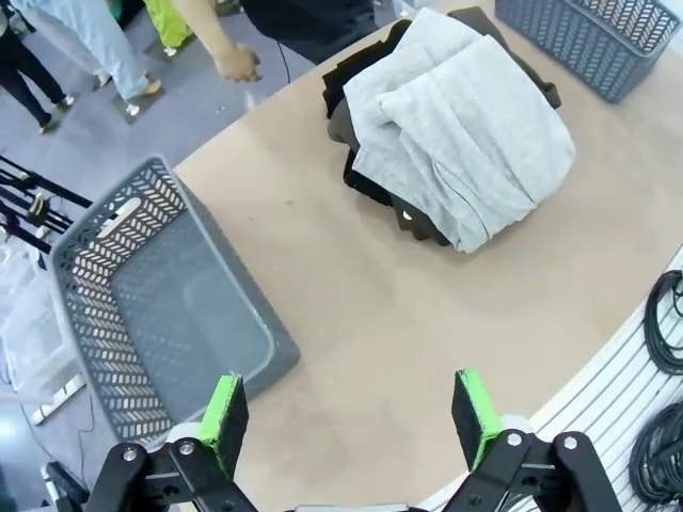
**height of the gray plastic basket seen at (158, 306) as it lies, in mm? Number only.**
128

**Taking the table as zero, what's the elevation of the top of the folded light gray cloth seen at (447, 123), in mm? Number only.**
187

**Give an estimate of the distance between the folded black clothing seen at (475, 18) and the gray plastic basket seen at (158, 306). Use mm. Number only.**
545

